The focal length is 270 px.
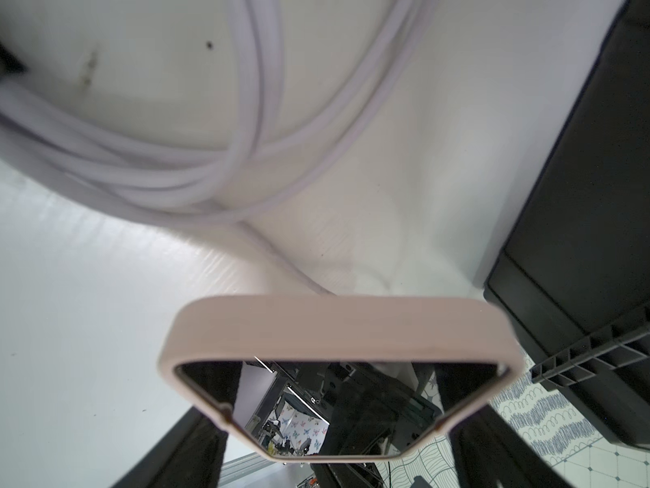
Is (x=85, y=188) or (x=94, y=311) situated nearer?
(x=85, y=188)

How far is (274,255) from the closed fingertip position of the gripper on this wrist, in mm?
58

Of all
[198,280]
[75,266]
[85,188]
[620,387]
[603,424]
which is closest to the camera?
[85,188]

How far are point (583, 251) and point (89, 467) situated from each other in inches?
13.56

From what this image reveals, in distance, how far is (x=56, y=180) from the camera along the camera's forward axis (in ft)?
0.19

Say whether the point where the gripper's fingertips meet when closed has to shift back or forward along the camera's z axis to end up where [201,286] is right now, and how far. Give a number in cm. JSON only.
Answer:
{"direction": "forward", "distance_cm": 2.1}

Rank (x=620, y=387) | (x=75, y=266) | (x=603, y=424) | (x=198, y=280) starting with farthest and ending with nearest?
(x=603, y=424) > (x=620, y=387) > (x=198, y=280) > (x=75, y=266)

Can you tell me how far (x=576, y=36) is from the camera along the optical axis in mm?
110

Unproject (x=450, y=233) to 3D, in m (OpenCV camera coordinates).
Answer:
(0.087, -0.007, 0.183)

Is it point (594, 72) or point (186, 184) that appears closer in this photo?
point (186, 184)

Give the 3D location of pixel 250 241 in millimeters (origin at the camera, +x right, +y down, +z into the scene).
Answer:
(-30, -1, 111)

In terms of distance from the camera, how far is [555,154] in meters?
0.16

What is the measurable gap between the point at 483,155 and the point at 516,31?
0.05 m

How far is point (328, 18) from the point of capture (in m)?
0.07

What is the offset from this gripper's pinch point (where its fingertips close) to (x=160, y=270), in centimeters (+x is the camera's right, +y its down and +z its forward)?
(-6.5, -4.0, 0.6)

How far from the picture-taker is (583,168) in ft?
0.49

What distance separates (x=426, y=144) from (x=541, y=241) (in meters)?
0.16

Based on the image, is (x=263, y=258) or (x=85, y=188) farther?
(x=263, y=258)

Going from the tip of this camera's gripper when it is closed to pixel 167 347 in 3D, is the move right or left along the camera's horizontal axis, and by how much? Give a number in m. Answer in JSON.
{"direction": "left", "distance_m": 0.035}

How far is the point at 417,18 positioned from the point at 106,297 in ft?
0.43

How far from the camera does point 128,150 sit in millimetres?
69

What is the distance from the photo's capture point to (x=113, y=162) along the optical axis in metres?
0.07

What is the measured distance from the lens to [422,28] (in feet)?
0.26

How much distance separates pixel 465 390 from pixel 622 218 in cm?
15.5

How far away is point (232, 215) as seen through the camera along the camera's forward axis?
0.09 metres

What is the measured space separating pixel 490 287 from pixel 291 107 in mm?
309

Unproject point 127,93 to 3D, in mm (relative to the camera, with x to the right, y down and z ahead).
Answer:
(-45, -32, 64)
